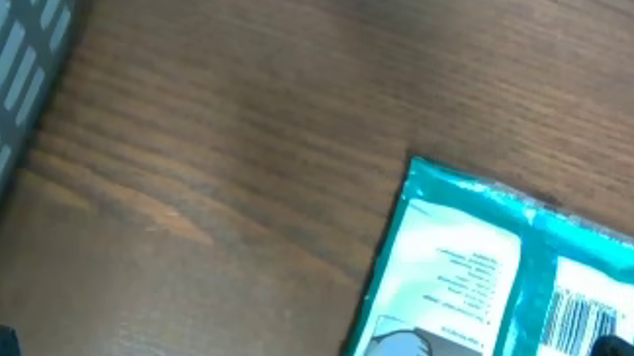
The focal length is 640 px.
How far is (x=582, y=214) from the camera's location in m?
0.343

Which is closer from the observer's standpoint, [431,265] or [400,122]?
[431,265]

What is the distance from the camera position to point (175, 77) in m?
0.332

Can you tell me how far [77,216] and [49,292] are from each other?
0.123 ft

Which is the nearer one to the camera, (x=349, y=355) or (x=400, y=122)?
(x=349, y=355)

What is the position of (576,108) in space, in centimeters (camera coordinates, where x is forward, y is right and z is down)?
(35.7, 14.6, -4.0)

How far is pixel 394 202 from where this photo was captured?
1.085 ft

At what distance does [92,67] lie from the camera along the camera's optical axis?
1.074ft

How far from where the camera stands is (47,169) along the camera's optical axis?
31.2cm

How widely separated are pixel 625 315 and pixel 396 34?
0.187 m

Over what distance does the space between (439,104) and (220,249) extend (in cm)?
14.1

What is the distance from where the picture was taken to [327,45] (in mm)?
347

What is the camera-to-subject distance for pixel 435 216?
1.045 feet

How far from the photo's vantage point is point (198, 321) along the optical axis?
1.000ft

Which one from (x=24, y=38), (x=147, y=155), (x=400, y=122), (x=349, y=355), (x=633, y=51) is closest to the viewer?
(x=24, y=38)

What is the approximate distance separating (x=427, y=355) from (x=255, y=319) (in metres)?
0.082

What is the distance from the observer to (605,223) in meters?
0.343

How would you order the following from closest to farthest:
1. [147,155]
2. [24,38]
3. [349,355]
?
[24,38], [349,355], [147,155]

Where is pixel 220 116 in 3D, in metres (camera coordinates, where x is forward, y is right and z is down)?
(0.330, -0.050, -0.032)

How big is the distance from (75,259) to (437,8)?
0.775 ft

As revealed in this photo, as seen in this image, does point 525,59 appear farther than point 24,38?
Yes

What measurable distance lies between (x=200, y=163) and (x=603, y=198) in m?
0.217

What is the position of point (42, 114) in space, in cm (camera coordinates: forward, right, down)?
(31.9, -13.9, -3.2)
